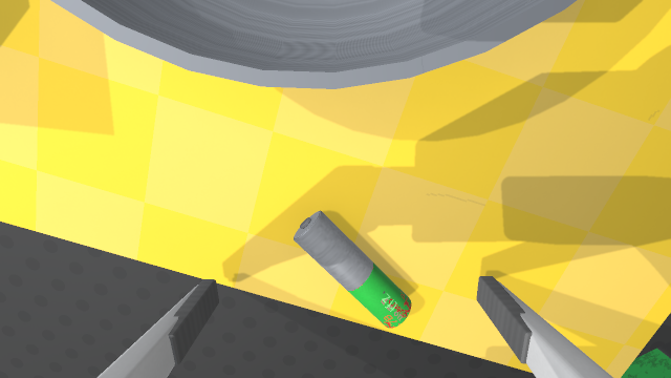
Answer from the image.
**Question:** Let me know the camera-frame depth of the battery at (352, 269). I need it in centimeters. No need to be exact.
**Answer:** 10

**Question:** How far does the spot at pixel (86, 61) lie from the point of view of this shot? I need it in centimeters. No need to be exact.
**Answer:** 10

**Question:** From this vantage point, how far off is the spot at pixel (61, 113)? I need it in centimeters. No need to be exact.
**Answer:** 10

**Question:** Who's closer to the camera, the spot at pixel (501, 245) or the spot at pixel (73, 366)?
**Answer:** spot at pixel (501, 245)

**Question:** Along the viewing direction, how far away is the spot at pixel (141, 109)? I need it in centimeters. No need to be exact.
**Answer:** 10

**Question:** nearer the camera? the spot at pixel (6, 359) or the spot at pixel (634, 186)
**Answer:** spot at pixel (634, 186)

